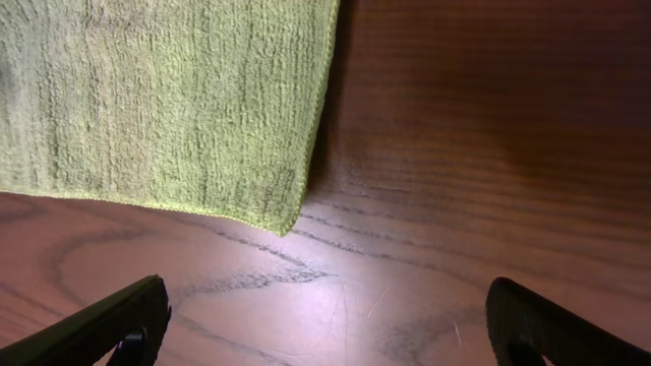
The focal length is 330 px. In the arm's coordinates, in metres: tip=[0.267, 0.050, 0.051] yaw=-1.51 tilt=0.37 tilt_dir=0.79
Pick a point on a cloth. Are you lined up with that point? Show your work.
Cloth: at (163, 102)
Spot straight below the gripper: (357, 234)
Gap right in the image ≈ -0.104 m
Gap up in the image ≈ 0.062 m
Image right, in the arm's axes = (cos(yaw), sin(yaw)) = (cos(-1.51), sin(-1.51)) = (0.061, -0.998)
Image up, in the arm's axes = (-sin(yaw), cos(yaw)) = (0.998, 0.061)
Move = gap right × image right + gap up × image up = -0.104 × (0.061, -0.998) + 0.062 × (0.998, 0.061) = (0.056, 0.108) m
New position = tip + move = (0.267, 0.050) + (0.056, 0.108) = (0.323, 0.158) m
Length of the move = √(0.056² + 0.108²) = 0.122 m
Lined up (within 0.02 m)? 0.122 ≥ 0.02, so no
